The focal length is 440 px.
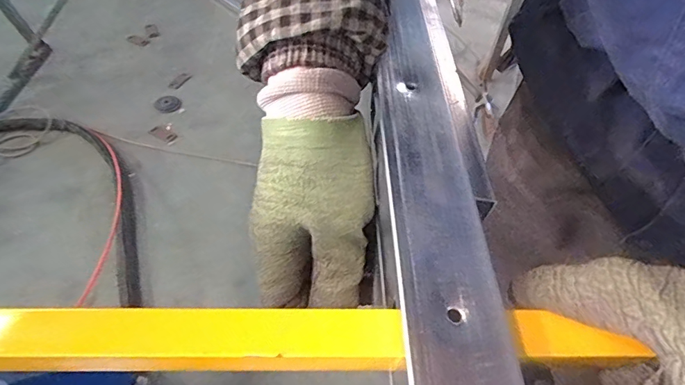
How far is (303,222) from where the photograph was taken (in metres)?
0.226

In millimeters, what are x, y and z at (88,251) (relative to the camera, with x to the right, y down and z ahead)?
(-668, 154, 1155)

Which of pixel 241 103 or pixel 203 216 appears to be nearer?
pixel 203 216

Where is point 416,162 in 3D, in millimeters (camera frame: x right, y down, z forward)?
(36, -14, 215)

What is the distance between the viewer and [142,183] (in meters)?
1.281

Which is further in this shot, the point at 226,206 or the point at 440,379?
the point at 226,206

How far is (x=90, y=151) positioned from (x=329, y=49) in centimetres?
134.8

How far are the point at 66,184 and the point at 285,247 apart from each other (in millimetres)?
1283

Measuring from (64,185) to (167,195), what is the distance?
0.968ft

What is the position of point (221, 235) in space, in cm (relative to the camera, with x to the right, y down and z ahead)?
(-33.4, 12.0, 121.0)

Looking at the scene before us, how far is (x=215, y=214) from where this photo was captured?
124.9 cm

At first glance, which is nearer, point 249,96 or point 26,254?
point 26,254

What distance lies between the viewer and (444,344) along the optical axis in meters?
0.160

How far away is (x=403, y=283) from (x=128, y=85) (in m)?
1.662

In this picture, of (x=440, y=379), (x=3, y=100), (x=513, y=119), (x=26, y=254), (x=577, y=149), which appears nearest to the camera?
(x=440, y=379)

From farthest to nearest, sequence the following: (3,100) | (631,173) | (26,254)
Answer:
(3,100) > (26,254) > (631,173)

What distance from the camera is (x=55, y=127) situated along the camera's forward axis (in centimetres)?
139.6

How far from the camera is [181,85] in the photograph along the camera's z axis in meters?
1.556

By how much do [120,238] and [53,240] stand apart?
185 millimetres

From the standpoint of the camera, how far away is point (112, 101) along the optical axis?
1.497m

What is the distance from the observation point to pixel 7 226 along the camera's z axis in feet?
3.825

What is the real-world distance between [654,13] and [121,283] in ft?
3.787

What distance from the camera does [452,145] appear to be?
0.224 metres
